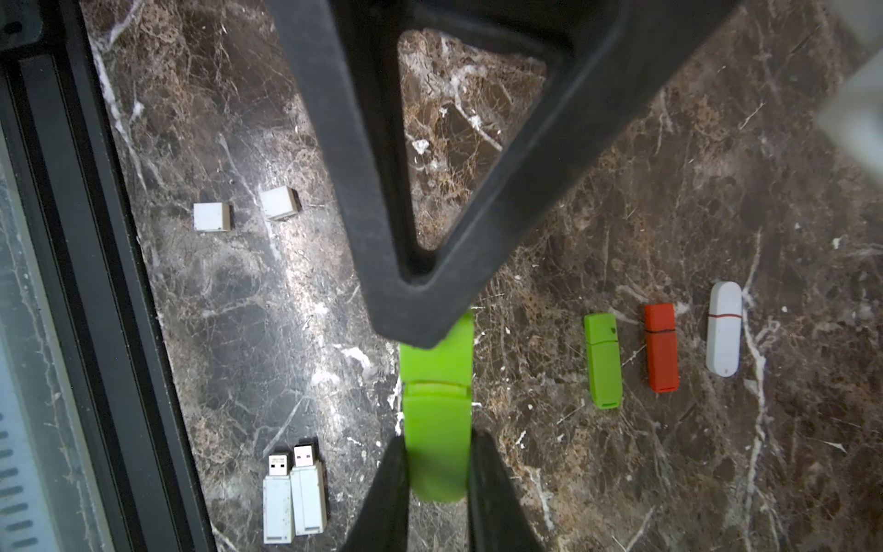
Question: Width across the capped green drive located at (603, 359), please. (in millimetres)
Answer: About 22 millimetres, judging by the image.

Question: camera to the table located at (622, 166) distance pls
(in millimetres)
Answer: Maybe 210 millimetres.

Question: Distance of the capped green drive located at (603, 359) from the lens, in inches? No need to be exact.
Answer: Roughly 8 inches from the viewpoint.

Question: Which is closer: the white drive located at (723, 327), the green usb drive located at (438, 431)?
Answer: The green usb drive, I think.

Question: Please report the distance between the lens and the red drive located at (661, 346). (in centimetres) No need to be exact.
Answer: Roughly 21 centimetres from the viewpoint.

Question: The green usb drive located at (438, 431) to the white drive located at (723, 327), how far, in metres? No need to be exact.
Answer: Just about 0.23 metres.

